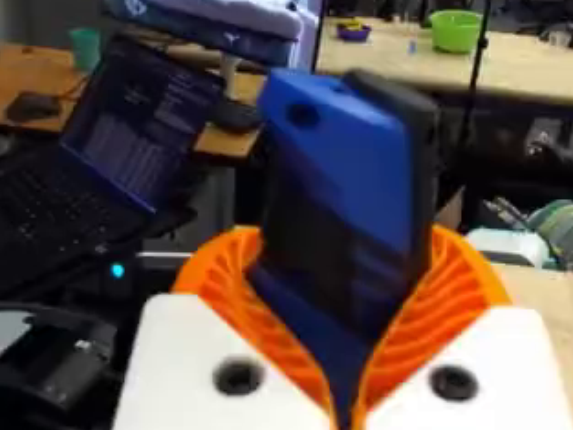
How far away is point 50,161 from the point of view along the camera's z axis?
1.052m

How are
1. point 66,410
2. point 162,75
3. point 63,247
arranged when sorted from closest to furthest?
1. point 66,410
2. point 63,247
3. point 162,75

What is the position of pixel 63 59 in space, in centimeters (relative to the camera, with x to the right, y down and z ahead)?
(-65.9, -46.3, 201.0)

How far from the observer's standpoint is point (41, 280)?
0.823 m

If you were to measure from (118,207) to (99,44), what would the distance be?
117.7cm

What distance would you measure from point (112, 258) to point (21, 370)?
0.499 meters

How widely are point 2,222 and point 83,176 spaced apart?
0.135 meters

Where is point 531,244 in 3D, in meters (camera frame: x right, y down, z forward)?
(0.383, 0.046, 1.027)

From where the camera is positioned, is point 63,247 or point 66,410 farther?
point 63,247

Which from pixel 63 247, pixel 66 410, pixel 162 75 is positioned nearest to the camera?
pixel 66 410

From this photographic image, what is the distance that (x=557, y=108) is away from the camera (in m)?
2.237

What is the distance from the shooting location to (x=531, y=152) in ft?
9.085

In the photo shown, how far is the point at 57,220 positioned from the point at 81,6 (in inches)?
104.98

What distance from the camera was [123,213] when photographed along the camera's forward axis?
925 millimetres

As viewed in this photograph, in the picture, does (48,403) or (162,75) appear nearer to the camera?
(48,403)

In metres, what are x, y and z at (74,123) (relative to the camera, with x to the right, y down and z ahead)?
(-0.337, -0.147, 1.083)

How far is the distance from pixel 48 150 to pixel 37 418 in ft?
2.595

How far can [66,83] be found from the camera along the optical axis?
179.5 centimetres

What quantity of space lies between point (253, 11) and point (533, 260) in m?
0.886

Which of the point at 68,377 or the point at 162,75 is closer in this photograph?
the point at 68,377

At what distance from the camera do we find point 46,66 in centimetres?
192.1

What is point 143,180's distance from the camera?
945 mm

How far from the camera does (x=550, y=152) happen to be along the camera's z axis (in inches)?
106.62
